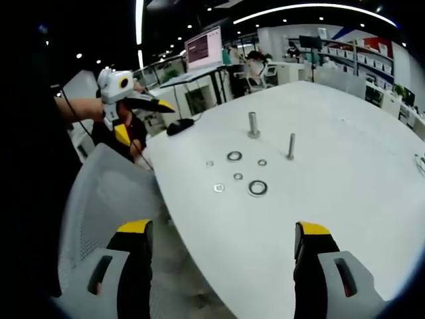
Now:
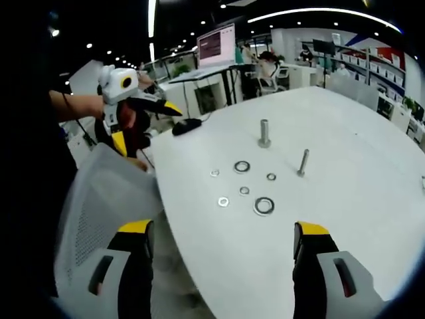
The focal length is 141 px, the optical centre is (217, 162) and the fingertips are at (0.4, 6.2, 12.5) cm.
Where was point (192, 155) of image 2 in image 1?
[187, 151]
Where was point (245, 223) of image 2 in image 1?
[241, 205]
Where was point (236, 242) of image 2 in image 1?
[234, 223]
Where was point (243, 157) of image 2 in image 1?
[235, 148]
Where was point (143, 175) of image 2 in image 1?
[142, 174]
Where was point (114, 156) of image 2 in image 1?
[113, 155]
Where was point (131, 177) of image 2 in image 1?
[131, 175]
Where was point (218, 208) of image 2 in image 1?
[214, 194]
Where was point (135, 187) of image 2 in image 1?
[135, 186]
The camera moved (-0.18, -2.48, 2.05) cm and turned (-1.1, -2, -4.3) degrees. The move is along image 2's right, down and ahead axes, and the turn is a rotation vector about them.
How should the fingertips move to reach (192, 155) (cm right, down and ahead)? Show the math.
In image 1: (187, 151)
Lens distortion: small
With the camera's turn undone = (187, 151) rotated by (1.1, 2, 4.3) degrees = (193, 146)
Parallax in y = 146 - 155 = -9 px, too small to triangulate
Estimated depth ≈ 35.5 cm
Right of the camera = (x - centre x) × depth / focal length = (192 - 217) × 35.5 / 141 = -6.3 cm
Down from the camera = (y - centre y) × depth / focal length = (155 - 162) × 35.5 / 141 = -1.8 cm
From the fingertips = (right, down, depth) - fingertips = (-6.3, -1.8, 35.5) - (0.4, 6.2, 12.5) = (-6.7, -8.0, 23.0) cm
Is that point where the fingertips would close? no
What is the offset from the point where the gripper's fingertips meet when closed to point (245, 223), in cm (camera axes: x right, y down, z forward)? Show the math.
In image 1: (241, 205)
Lens distortion: too large to triangulate
Estimated depth ≈ 19.9 cm
Right of the camera ≈ 4.3 cm
Down from the camera ≈ 9.4 cm
From the fingertips = (right, down, depth) - fingertips = (4.3, 9.4, 19.9) - (0.4, 6.2, 12.5) = (3.9, 3.2, 7.4) cm
Is that point where the fingertips would close? no
